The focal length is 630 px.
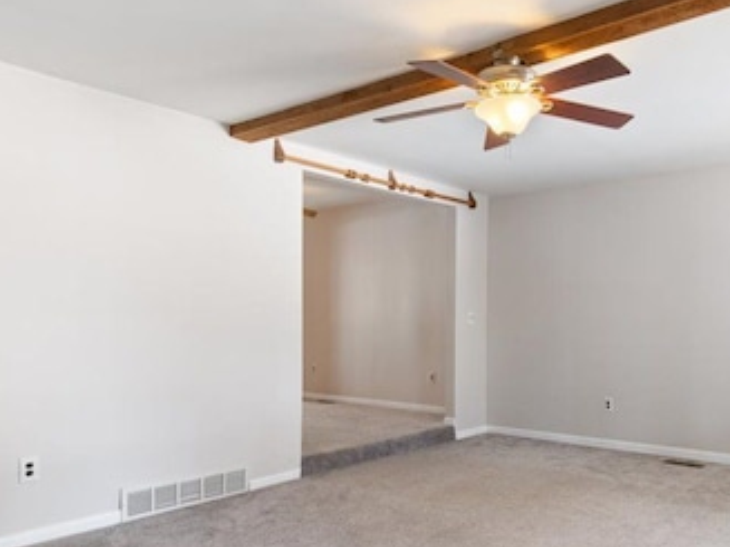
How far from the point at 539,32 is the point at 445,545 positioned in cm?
249

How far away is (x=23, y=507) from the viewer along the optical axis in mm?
3544

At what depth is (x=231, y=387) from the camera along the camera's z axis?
14.4 ft

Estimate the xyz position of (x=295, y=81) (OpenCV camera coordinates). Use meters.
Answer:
(-0.33, -1.01, 3.57)

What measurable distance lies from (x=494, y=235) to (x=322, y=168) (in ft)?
7.12

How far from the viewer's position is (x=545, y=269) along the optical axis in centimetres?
589

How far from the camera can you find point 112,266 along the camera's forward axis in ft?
12.9

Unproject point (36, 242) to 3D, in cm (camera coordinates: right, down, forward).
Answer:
(-167, -14, 369)

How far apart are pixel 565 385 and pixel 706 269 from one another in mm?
1687

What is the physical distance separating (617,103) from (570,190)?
232 cm

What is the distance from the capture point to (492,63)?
2850 mm

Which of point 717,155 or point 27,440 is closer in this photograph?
point 27,440

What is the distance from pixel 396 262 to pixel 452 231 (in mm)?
1343

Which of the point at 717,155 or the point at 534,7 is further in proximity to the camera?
the point at 717,155

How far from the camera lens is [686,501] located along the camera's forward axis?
3617 mm

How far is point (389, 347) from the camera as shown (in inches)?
293

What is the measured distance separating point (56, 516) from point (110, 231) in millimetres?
1591

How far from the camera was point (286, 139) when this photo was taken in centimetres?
476

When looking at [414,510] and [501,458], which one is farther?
[501,458]

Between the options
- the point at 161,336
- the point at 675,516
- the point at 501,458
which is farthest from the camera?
the point at 501,458

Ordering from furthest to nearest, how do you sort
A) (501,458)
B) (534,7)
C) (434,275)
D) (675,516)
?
(434,275) > (501,458) > (675,516) > (534,7)

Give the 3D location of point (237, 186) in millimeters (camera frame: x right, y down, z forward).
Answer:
(-806, -567, 4525)

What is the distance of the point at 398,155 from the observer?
5.02m
